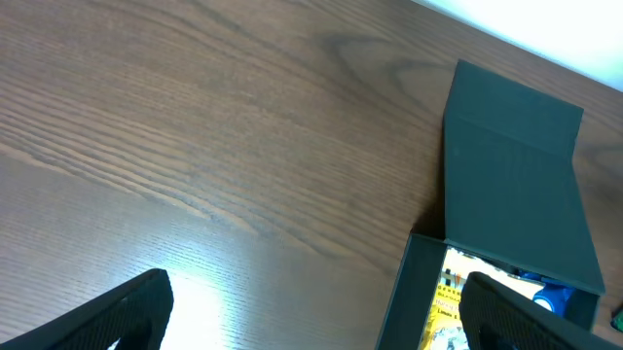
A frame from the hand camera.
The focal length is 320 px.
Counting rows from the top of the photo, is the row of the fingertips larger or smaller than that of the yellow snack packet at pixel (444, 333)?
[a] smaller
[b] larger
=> a
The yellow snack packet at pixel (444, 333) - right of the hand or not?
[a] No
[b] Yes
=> b
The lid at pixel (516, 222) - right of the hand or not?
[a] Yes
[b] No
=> a
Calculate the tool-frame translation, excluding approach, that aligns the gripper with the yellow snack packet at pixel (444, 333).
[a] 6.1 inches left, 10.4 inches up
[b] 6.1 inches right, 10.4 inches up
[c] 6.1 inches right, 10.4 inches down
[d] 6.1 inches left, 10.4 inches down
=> c
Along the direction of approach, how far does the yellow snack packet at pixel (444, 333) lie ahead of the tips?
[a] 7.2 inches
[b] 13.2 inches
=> a
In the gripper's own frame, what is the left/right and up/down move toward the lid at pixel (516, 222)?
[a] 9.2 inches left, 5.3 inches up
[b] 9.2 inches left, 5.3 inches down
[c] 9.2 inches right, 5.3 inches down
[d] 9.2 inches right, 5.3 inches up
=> c
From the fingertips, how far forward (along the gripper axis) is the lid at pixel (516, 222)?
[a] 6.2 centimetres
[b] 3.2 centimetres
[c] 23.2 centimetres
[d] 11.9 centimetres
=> c
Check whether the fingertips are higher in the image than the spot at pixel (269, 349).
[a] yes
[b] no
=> a
